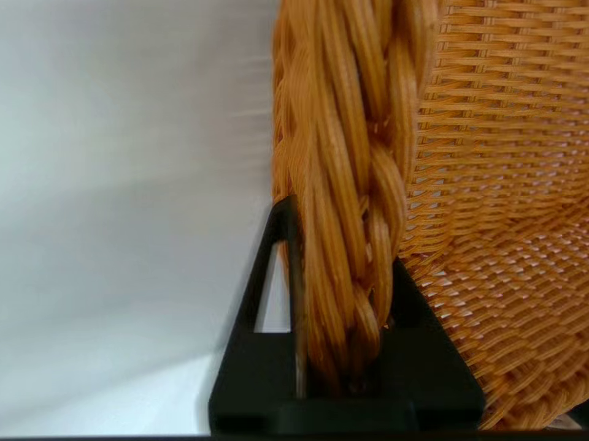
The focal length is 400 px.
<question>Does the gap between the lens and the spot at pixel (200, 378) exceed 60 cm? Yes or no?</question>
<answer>no</answer>
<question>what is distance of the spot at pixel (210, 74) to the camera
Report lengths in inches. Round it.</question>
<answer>6 in</answer>
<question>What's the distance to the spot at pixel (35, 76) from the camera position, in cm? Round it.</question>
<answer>13 cm</answer>
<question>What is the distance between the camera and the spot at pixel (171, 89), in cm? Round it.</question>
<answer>15 cm</answer>
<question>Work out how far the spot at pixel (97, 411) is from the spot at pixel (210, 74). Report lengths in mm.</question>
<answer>179 mm</answer>
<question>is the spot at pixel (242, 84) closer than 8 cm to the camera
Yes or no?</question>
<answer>no</answer>
